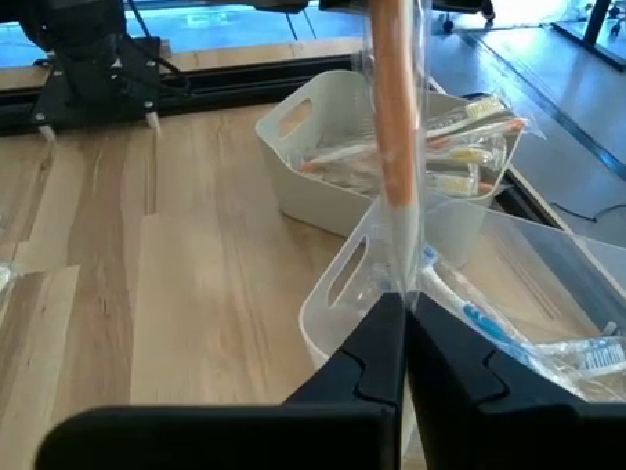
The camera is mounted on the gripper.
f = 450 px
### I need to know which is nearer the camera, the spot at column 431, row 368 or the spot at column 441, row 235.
The spot at column 431, row 368

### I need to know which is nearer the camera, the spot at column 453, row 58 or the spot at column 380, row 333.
The spot at column 380, row 333

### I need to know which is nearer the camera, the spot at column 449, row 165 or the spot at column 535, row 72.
The spot at column 449, row 165

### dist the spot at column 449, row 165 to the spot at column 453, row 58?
269.0 centimeters

